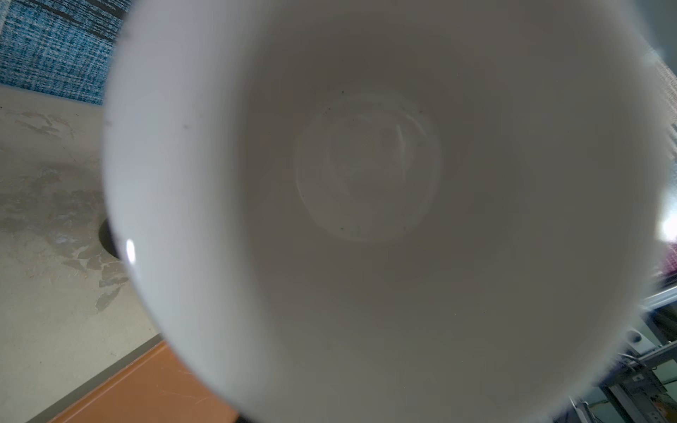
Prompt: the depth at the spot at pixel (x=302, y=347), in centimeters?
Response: The depth is 7.0 centimeters.

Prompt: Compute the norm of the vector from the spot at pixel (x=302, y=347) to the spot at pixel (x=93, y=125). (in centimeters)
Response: About 55.8 centimeters.

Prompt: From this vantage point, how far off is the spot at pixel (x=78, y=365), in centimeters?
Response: It's roughly 25.0 centimeters from the lens.

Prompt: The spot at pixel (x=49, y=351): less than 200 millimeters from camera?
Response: no

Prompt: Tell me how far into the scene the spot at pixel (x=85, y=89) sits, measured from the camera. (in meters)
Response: I'd estimate 0.440 meters.

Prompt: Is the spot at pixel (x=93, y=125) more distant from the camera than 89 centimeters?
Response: no

